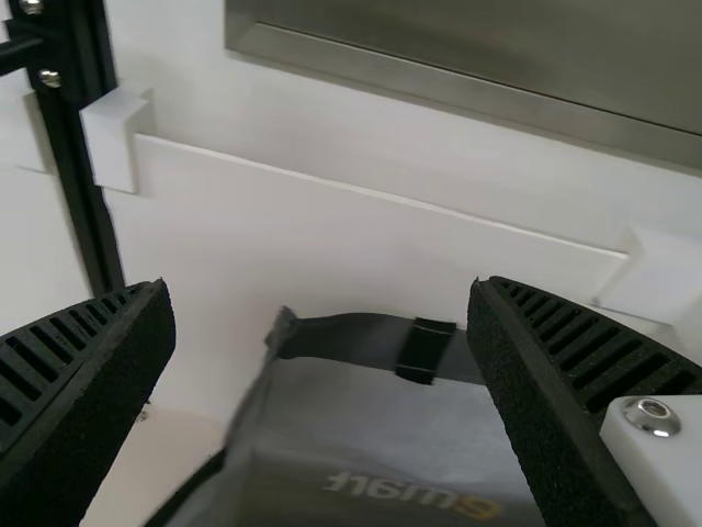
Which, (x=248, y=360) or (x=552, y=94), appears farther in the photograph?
(x=248, y=360)

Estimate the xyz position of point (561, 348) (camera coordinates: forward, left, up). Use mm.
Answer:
(85, -42, -17)

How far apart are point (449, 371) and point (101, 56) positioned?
0.32 m

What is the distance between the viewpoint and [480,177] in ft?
1.56

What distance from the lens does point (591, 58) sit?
1.231 ft

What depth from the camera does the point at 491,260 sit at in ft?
1.10

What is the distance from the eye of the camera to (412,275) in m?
0.36

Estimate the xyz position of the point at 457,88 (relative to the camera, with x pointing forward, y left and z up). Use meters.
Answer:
(0.409, -0.101, 0.166)

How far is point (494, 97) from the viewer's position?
1.341ft

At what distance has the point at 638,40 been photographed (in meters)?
0.36

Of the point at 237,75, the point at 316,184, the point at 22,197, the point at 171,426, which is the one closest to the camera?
the point at 316,184

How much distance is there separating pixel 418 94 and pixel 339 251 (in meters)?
0.18

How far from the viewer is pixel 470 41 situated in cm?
38.0

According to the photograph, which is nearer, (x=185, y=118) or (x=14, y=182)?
(x=14, y=182)

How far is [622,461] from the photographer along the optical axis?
5.9 centimetres

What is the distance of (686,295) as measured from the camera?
32.2 cm

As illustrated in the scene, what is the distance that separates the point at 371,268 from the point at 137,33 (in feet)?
1.08

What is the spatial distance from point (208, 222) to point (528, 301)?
304 millimetres

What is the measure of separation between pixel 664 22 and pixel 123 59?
1.641ft

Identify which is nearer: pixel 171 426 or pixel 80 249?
pixel 80 249

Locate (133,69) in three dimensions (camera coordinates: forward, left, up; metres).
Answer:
(0.445, 0.228, 0.201)

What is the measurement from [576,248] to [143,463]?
0.53 m

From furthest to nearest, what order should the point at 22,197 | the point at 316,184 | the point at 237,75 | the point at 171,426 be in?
the point at 171,426
the point at 237,75
the point at 22,197
the point at 316,184
